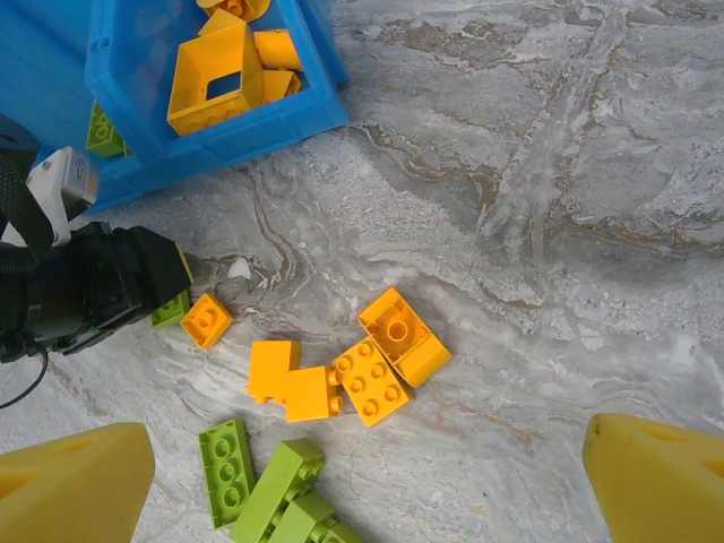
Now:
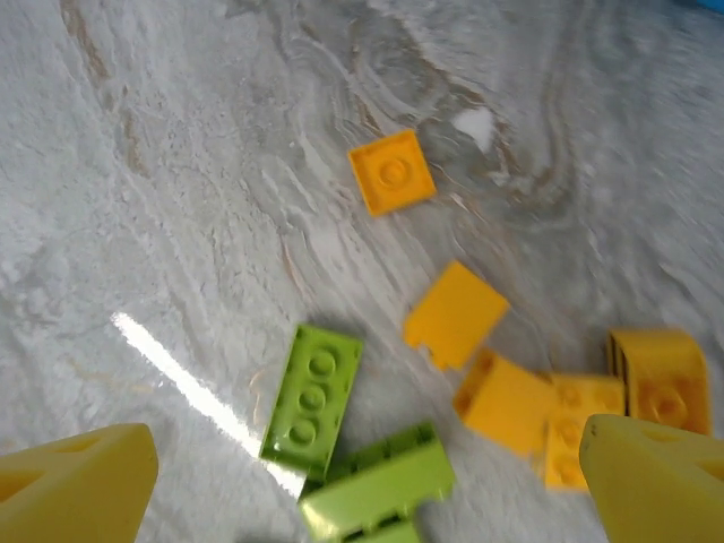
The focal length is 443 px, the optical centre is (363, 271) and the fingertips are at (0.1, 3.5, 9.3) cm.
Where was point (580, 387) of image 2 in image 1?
[349, 354]
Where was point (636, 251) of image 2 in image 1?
[351, 263]
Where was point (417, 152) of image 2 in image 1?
[211, 302]
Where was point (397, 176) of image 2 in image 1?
[207, 319]
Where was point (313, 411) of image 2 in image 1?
[231, 479]
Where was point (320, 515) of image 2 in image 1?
[245, 535]
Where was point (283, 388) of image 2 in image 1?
[209, 477]
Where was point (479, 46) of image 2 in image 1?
[221, 234]
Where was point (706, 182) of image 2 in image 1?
[362, 204]
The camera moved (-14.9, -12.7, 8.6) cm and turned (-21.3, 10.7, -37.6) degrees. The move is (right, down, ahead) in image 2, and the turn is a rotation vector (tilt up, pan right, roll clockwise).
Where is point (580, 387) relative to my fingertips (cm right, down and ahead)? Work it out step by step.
In image 1: (349, 354)
Lens distortion: small
Without the rotation = (349, 354) rotated by (21.3, -10.7, 37.6) degrees = (273, 144)
Parallax in x = 273 - 580 = -307 px
Pixels from centre = 273 - 363 = -90 px
Depth = (focal length · move right - pixels from centre · move ahead) / parallax = (443 · (-14.9) - (-90) · 8.6) / (-307) = (-6600.7 - (-774)) / (-307) = -5826.7 / (-307) = 19.0 cm
Right of the camera = (x - centre x) · depth / focal length = (580 - 363) · 19.0 / 443 = 9.3 cm
Down from the camera = (y - centre y) · depth / focal length = (387 - 271) · 19.0 / 443 = 5.0 cm
Offset = (right, down, depth) - fingertips = (9.3, 5.0, 19.0) - (0.1, 3.5, 9.3) = (9.2, 1.5, 9.7) cm
Between the fingers? no
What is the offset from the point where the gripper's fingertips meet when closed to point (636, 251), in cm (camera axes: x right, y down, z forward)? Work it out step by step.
In image 1: (351, 263)
Lens distortion: small
Without the rotation = (351, 263) rotated by (21.3, -10.7, 37.6) degrees = (332, 64)
Parallax in x = 332 - 636 = -304 px
Pixels from centre = 332 - 363 = -31 px
Depth = (focal length · move right - pixels from centre · move ahead) / parallax = (443 · (-14.9) - (-31) · 8.6) / (-304) = (-6600.7 - (-266.6)) / (-304) = -6334.1 / (-304) = 20.8 cm
Right of the camera = (x - centre x) · depth / focal length = (636 - 363) · 20.8 / 443 = 12.8 cm
Down from the camera = (y - centre y) · depth / focal length = (251 - 271) · 20.8 / 443 = -0.9 cm
Offset = (right, down, depth) - fingertips = (12.8, -0.9, 20.8) - (0.1, 3.5, 9.3) = (12.7, -4.4, 11.5) cm
Between the fingers? no
